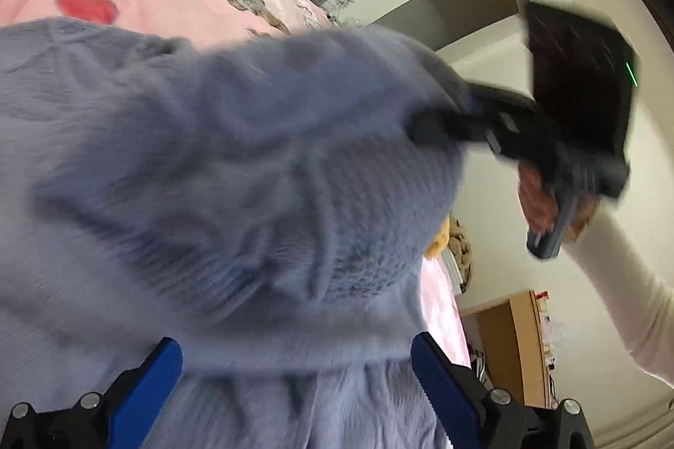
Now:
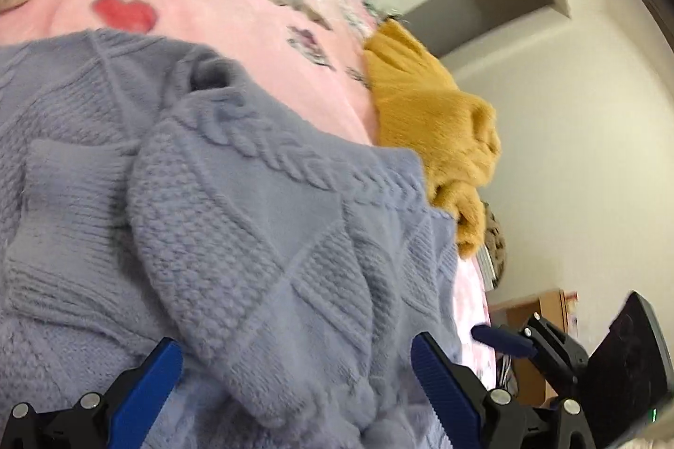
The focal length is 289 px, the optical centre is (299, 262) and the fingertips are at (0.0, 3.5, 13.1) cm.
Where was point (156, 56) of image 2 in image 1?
[109, 45]
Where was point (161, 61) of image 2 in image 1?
[113, 49]
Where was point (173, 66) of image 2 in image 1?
[124, 54]
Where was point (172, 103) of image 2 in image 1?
[119, 86]
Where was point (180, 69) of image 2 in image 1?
[131, 57]
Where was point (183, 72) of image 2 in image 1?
[133, 59]
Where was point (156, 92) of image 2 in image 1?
[105, 77]
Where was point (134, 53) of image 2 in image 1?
[87, 41]
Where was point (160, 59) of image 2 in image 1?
[112, 48]
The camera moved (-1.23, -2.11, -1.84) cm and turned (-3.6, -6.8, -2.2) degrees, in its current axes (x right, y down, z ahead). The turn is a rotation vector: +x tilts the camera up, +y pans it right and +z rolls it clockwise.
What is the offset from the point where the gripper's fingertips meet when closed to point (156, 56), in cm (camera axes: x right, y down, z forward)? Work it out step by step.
Match in image 1: (109, 45)
Lens distortion: too large to triangulate
Estimated depth: about 14.9 cm
Right of the camera: about -10.3 cm
Down from the camera: about -14.8 cm
From the fingertips = (right, down, depth) - fingertips = (-10.3, -14.8, 14.9) - (0.0, 3.5, 13.1) = (-10.3, -18.3, 1.8) cm
Between the fingers? no
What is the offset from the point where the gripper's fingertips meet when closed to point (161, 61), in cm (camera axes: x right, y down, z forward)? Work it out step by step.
Match in image 1: (113, 49)
Lens distortion: too large to triangulate
Estimated depth: about 15.2 cm
Right of the camera: about -9.9 cm
Down from the camera: about -14.5 cm
From the fingertips = (right, down, depth) - fingertips = (-9.9, -14.5, 15.2) - (0.0, 3.5, 13.1) = (-9.9, -18.0, 2.1) cm
Between the fingers? no
